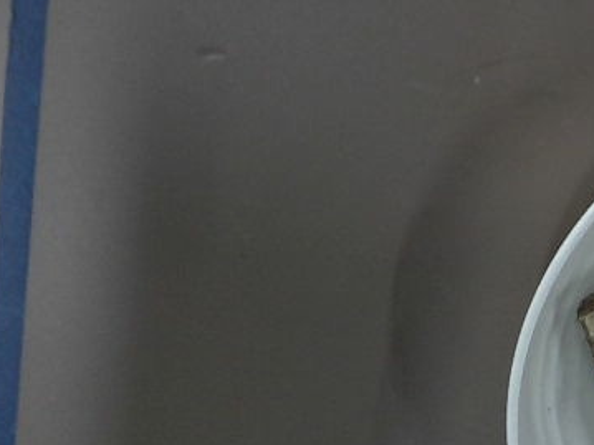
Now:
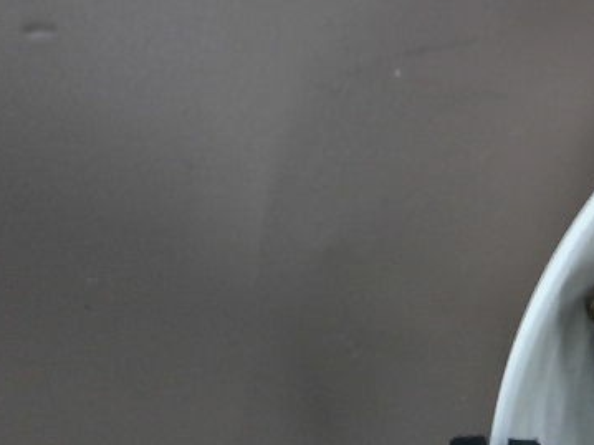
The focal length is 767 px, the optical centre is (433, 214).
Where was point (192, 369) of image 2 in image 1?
[316, 308]
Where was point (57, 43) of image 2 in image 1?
[225, 62]
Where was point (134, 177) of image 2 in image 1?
[278, 161]
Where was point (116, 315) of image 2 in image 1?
[261, 266]
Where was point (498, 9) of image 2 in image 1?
[551, 32]
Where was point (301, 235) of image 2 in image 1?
[401, 205]
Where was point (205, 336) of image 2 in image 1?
[327, 283]
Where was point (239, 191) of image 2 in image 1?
[355, 171]
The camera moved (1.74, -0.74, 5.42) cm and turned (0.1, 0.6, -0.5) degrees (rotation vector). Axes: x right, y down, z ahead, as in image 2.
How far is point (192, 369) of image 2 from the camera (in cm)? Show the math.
In image 1: (316, 308)
Lens distortion: small
Corrected for the turn = (316, 308) rotated by (-0.1, -0.6, 0.5) degrees = (307, 308)
Disparity in x = 307 - 192 = 115 px
Pixels from centre = 307 - 433 = -126 px
Depth = (focal length * move right - pixels from centre * move ahead) / disparity = (767 * 1.74 - (-126) * 5.42) / 115 = (1334.58 - (-682.92)) / 115 = 2017.5 / 115 = 17.5 cm
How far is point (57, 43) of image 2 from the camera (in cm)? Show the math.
In image 1: (225, 62)
Lens distortion: small
Corrected for the turn = (225, 62) rotated by (-0.1, -0.6, 0.5) degrees = (218, 61)
Disparity in x = 218 - 57 = 161 px
Pixels from centre = 218 - 433 = -215 px
Depth = (focal length * move right - pixels from centre * move ahead) / disparity = (767 * 1.74 - (-215) * 5.42) / 161 = (1334.58 - (-1165.3)) / 161 = 2499.88 / 161 = 15.5 cm
